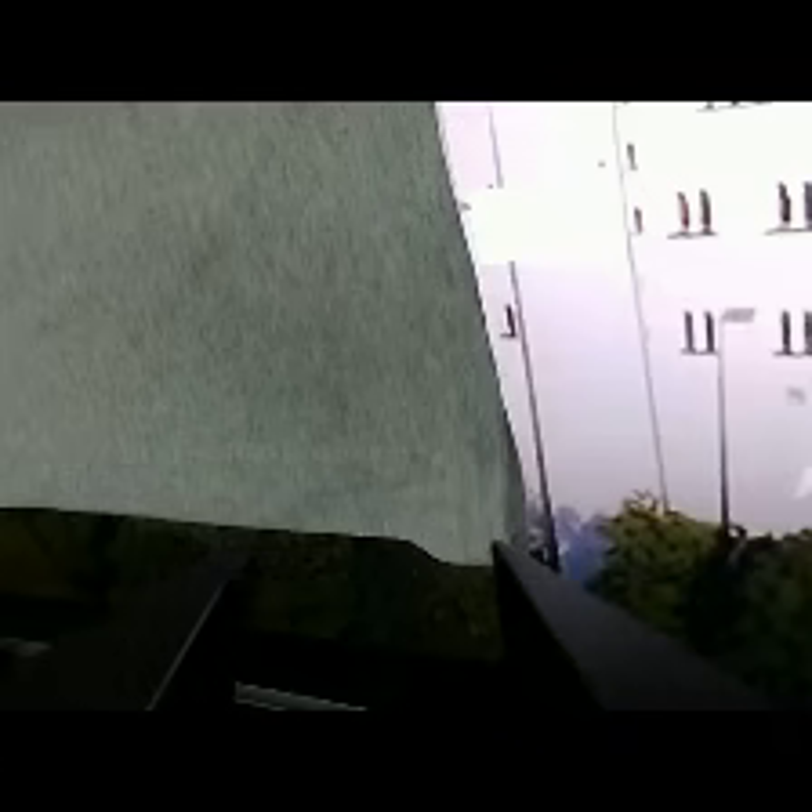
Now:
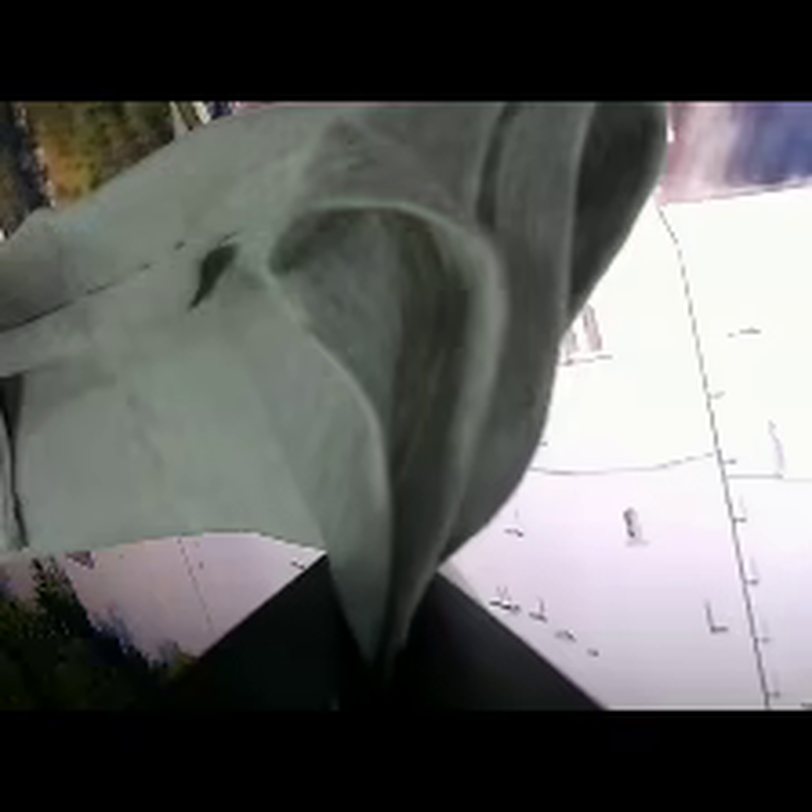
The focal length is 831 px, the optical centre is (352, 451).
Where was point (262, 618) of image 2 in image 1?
on the gripper
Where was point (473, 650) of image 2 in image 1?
on the gripper
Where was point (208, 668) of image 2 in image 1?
on the gripper
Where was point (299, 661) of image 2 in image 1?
on the gripper
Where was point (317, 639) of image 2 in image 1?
on the gripper
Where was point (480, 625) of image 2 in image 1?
on the gripper
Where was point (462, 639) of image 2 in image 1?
on the gripper
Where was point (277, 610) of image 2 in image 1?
on the gripper
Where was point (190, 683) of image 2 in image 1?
on the gripper
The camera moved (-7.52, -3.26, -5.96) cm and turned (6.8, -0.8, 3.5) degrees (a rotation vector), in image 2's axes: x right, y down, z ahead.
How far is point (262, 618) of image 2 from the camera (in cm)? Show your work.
Match in image 1: it moves with the camera, so can't triangulate
Estimated depth ≈ 14.8 cm
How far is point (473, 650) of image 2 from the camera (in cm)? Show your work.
Match in image 1: it moves with the camera, so can't triangulate
Estimated depth ≈ 13.5 cm
